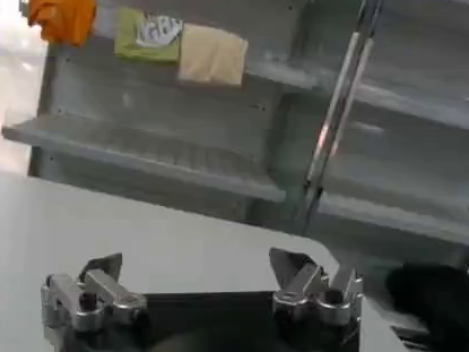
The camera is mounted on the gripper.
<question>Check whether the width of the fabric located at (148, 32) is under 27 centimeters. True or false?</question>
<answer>True.</answer>
